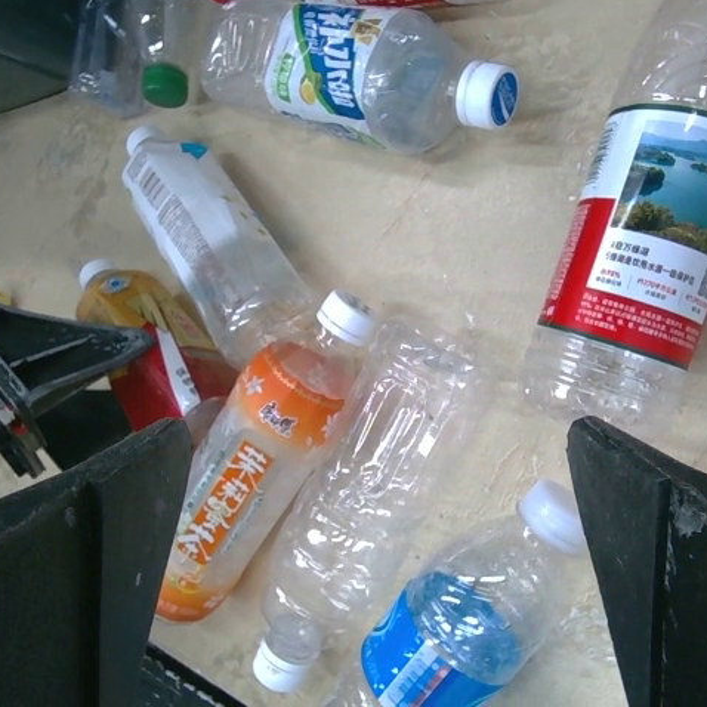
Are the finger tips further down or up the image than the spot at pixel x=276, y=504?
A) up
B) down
A
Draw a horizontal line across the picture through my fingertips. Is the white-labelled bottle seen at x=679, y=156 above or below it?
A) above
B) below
A
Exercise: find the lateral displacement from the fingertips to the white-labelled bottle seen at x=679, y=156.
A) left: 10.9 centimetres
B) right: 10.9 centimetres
B
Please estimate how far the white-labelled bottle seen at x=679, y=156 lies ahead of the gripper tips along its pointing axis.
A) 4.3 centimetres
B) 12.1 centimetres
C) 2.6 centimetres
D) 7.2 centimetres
B
